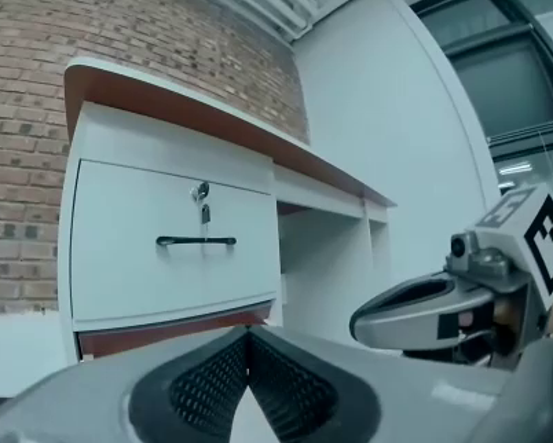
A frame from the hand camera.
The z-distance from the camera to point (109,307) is 0.168 meters.
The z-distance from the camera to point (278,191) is 0.423 meters.
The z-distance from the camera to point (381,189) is 1.286 meters.
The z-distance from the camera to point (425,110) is 1.096 meters.
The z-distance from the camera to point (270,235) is 0.364 meters.
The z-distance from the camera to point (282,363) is 0.074 meters.
